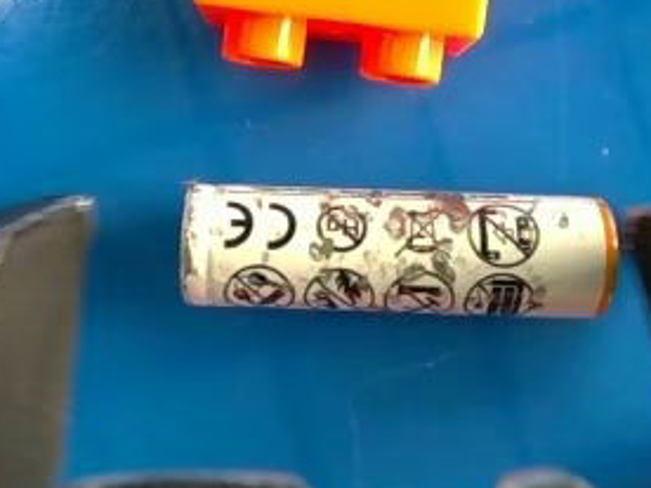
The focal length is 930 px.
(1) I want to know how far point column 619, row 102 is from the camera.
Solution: Around 11.5 cm.
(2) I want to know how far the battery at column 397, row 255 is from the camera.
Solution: Around 10.1 cm.
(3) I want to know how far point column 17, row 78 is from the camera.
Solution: Around 11.3 cm.
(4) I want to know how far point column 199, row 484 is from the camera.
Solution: Around 5.8 cm.
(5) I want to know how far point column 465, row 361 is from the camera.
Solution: Around 11.4 cm.
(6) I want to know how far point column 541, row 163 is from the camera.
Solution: Around 11.5 cm.
